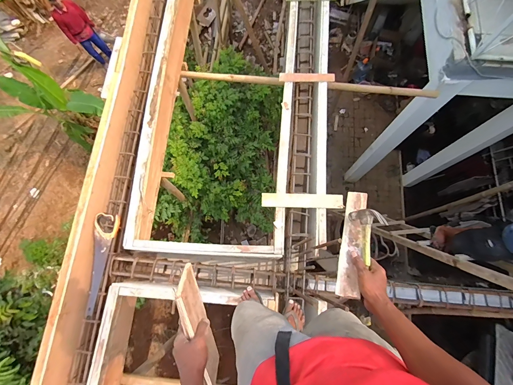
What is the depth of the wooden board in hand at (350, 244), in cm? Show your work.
Edge pixels: (355, 191), (347, 298)
Actual span ~ 29.4 cm
Span in the image = sqrt((355 - 347)**2 + (298 - 191)**2) = 107 px
Focal length ~ 280 px
Distance from the camera = focal length * actual span / span in the image = 280 * 29.4 / 107 = 76.9 cm
